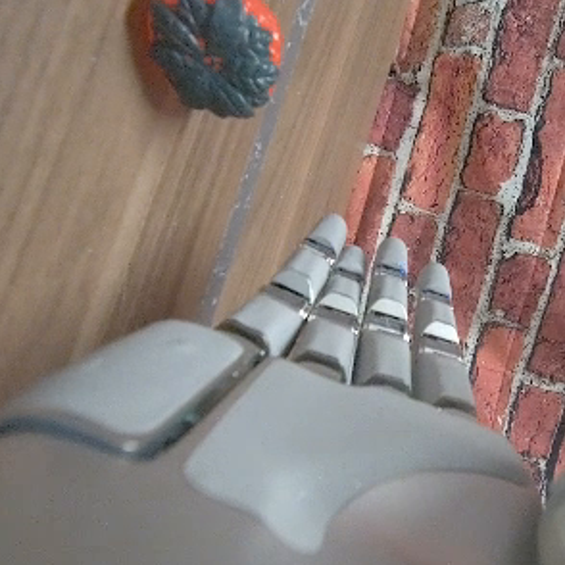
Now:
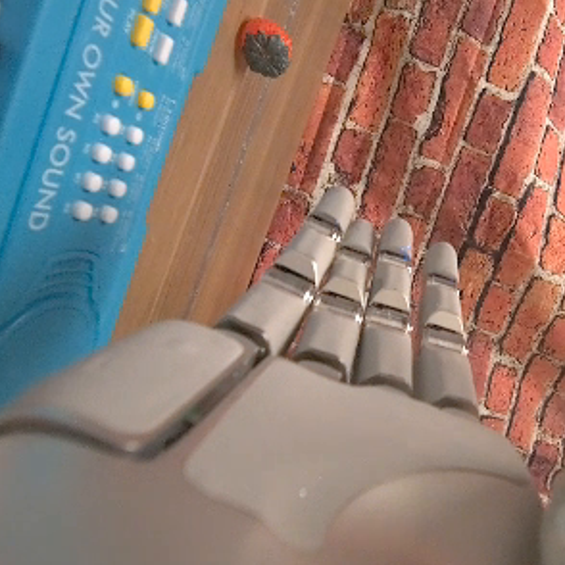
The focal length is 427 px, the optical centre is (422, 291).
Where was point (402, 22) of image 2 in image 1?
[469, 60]
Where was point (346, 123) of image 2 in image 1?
[400, 206]
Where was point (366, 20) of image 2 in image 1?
[419, 67]
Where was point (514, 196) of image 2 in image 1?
out of view
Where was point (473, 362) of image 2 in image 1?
out of view
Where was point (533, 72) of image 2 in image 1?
out of view
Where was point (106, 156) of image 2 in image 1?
out of view
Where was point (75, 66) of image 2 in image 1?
out of view
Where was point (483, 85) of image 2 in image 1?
out of view
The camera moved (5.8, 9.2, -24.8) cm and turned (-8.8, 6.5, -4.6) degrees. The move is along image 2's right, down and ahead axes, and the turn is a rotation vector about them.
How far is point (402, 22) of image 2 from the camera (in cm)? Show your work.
Match in image 1: (469, 60)
Lens distortion: small, but non-square pixels can throw off triangulation
Estimated depth ≈ 72.4 cm
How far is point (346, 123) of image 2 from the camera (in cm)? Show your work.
Match in image 1: (400, 206)
Lens distortion: small, but non-square pixels can throw off triangulation
Estimated depth ≈ 76.0 cm
